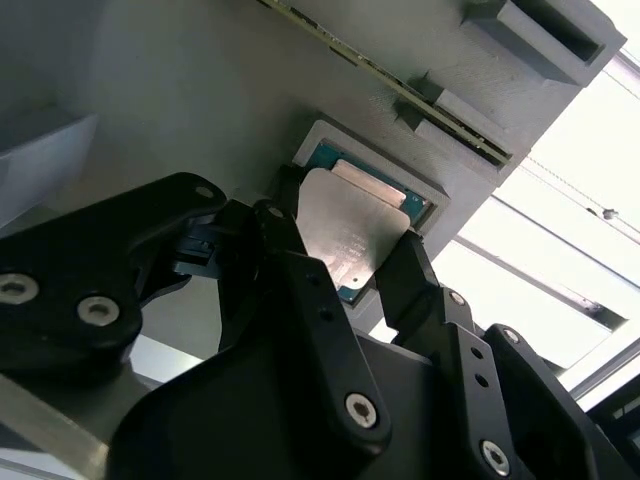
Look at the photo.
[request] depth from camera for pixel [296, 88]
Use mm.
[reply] The camera is 136 mm from pixel [296, 88].
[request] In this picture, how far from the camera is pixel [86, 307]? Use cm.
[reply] Close to 6.2 cm.
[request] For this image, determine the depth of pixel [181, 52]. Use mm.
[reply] Around 131 mm.
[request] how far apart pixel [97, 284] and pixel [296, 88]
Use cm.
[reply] Roughly 9.6 cm in a straight line.
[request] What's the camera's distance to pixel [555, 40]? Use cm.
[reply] The depth is 10.8 cm.
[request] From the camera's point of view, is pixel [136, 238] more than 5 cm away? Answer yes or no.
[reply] Yes.
